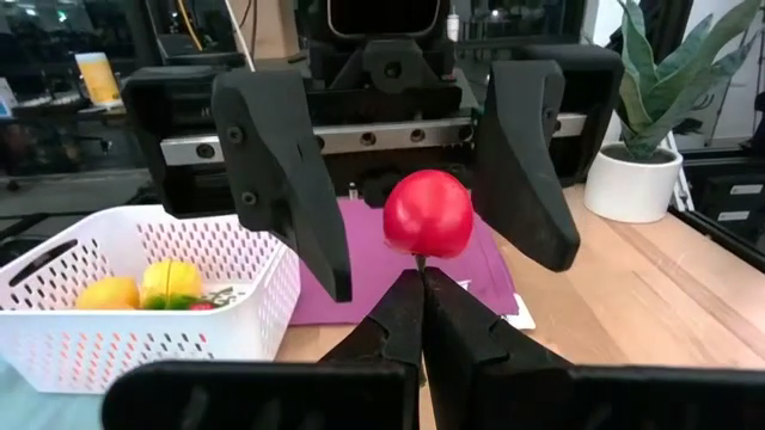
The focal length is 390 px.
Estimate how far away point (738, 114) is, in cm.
280.6
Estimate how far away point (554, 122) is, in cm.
13.3
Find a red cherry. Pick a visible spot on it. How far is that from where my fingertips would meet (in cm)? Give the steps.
Where the fingertips would meet: pixel (421, 286), depth ~ 11.0 cm
Red cherry: pixel (428, 207), depth ~ 9.8 cm
Ahead = object depth - fingertip depth = 9.8 - 11.0 = -1.2 cm
Right of the fingertips ~ 0.1 cm
Down from the fingertips ~ -2.2 cm
Straight-line distance = sqrt(ahead**2 + right**2 + down**2) = sqrt((-1.2)**2 + 0.1**2 + (-2.2)**2) = 2.5 cm
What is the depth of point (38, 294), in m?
0.281
